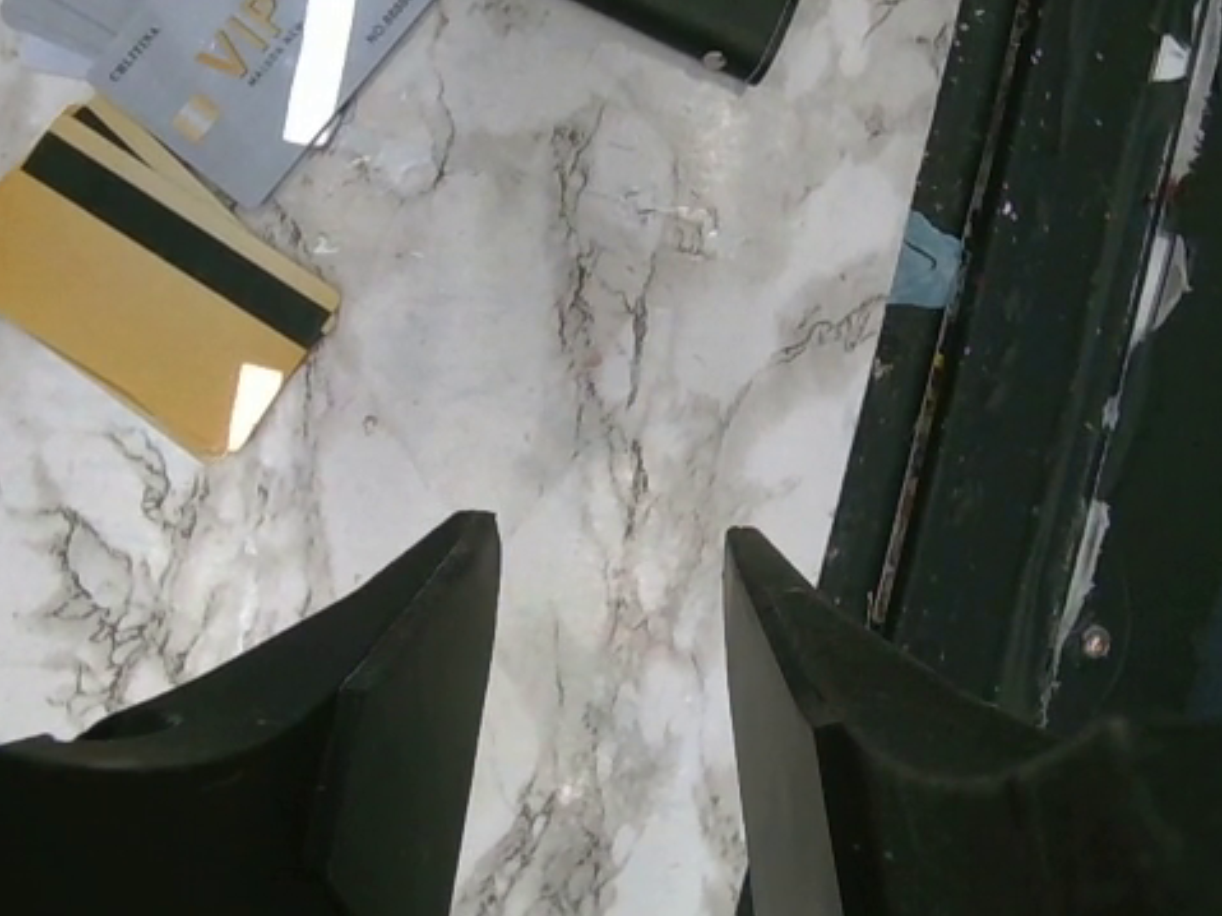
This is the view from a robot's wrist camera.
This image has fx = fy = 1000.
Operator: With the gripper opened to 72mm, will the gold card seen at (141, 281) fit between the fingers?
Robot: Yes
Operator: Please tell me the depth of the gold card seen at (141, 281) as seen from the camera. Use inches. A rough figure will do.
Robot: 11
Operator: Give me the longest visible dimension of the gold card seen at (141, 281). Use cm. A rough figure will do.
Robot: 9
